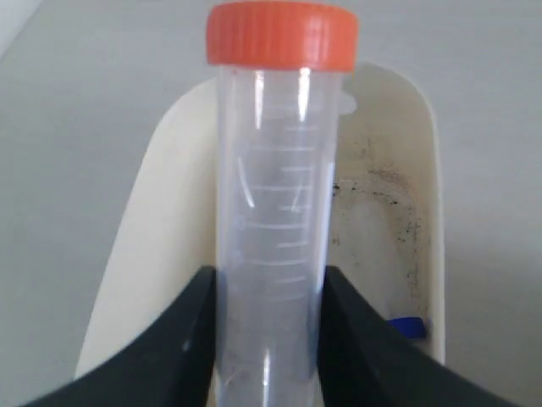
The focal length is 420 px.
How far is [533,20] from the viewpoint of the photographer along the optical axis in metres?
0.36

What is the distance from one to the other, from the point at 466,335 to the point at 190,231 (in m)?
0.20

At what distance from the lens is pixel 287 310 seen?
0.306ft

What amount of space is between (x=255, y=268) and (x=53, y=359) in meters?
0.37

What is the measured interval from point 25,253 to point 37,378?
0.14 meters

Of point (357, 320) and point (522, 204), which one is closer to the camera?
point (357, 320)

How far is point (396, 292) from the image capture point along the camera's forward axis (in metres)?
0.30

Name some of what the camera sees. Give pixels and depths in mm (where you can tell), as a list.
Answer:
- blue-capped tube (408, 326): 276 mm
- clear capped tube (274, 194)

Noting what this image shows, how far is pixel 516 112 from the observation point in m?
0.33

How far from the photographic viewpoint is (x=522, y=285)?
0.28 metres

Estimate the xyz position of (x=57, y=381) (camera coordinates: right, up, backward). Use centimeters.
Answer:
(-18.7, -17.2, -37.0)

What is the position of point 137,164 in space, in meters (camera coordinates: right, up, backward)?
(-0.142, 0.024, -0.451)

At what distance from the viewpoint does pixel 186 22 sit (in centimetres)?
52.8

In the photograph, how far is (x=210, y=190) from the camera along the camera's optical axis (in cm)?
32.2

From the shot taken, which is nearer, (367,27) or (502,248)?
(502,248)

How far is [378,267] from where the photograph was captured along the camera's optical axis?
313mm

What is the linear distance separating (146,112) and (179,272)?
0.26 meters
